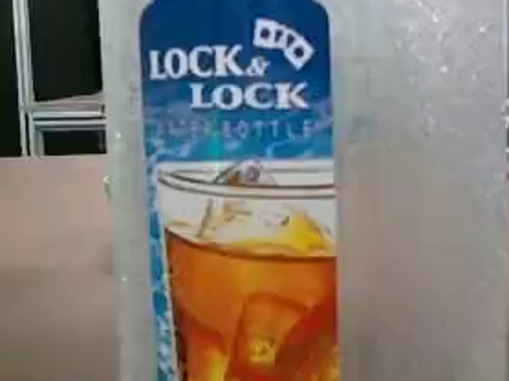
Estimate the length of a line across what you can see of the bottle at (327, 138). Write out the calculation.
Real size ≈ 7.9 cm
Edge pixels: (111, 142), (504, 136)
Size in the image = sqrt((504 - 111)^2 + (142 - 136)^2) = 393 px
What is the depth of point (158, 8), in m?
0.127
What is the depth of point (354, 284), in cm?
12.5
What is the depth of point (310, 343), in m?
0.124
